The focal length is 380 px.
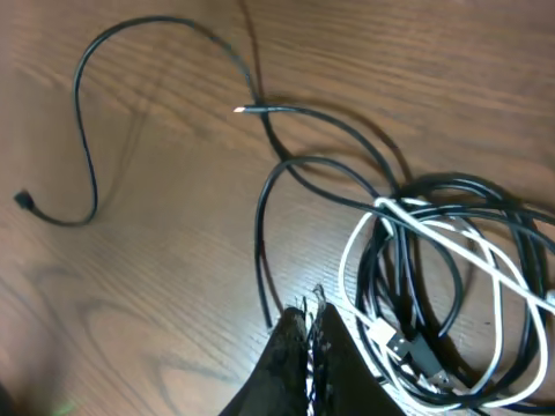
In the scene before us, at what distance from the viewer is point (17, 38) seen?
0.48m

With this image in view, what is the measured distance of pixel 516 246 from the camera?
21.9 cm

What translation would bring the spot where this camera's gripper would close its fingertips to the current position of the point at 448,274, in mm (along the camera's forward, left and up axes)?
(143, -105, -9)

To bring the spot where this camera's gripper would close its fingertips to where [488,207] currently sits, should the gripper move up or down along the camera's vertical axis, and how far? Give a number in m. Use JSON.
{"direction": "up", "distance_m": 0.035}

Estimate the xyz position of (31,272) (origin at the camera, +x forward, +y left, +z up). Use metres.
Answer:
(0.458, 0.288, -0.075)

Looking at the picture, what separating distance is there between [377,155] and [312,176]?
5.2cm

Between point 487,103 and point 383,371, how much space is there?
0.19 metres

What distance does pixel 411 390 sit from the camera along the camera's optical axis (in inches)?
9.15

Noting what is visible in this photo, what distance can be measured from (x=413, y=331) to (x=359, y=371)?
0.644ft

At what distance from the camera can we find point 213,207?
1.083 ft

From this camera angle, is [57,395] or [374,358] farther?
[57,395]

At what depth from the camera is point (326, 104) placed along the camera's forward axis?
280mm

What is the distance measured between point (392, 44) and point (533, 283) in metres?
0.18

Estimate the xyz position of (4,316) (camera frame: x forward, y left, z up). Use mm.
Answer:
(486, 338, -134)

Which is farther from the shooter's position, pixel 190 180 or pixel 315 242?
pixel 190 180

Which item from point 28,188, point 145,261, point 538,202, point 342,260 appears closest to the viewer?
point 538,202

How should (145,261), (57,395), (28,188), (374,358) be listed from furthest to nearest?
(28,188), (57,395), (145,261), (374,358)

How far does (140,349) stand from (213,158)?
0.20 m

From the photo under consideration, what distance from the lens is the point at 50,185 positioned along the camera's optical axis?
44.3 cm

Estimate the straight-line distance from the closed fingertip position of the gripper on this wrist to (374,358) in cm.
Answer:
17.7

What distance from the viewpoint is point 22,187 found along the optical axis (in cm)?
46.9

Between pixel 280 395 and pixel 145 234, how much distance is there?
1.093 feet

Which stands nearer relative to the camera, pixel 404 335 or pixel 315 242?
pixel 404 335

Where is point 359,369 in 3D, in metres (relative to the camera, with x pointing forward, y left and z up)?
(0.064, -0.014, -0.028)

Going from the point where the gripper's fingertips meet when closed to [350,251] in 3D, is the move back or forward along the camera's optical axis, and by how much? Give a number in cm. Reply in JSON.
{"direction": "forward", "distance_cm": 17.6}

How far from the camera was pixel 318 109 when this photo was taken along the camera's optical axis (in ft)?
0.93

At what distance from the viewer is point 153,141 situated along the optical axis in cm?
36.6
